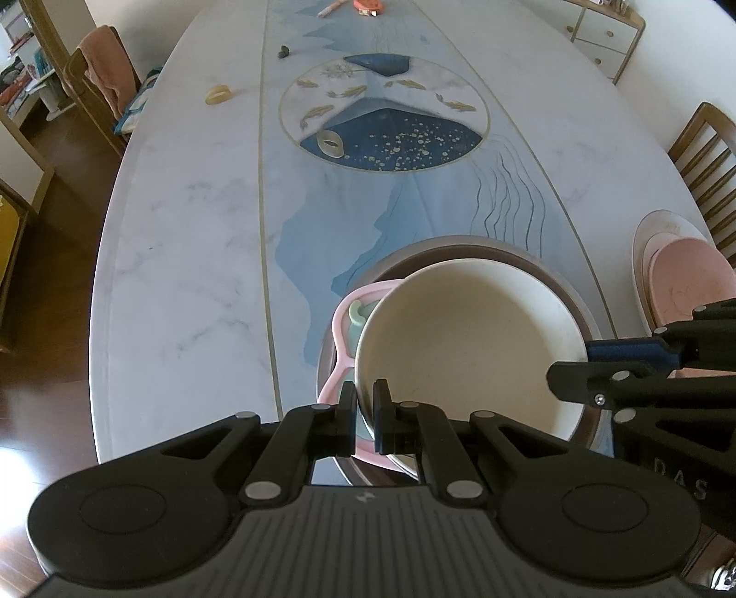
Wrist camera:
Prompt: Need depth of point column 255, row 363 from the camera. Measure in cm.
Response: The camera is 24.8 cm from point column 255, row 363.

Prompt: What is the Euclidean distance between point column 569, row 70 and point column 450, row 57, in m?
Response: 0.228 m or so.

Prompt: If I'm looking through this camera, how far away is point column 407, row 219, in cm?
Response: Maybe 29.0 cm.

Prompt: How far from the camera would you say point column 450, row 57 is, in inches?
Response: I'd say 15.5 in.

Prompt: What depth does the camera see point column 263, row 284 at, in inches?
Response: It's about 10.6 in away.

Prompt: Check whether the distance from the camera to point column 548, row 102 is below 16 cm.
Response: Nope

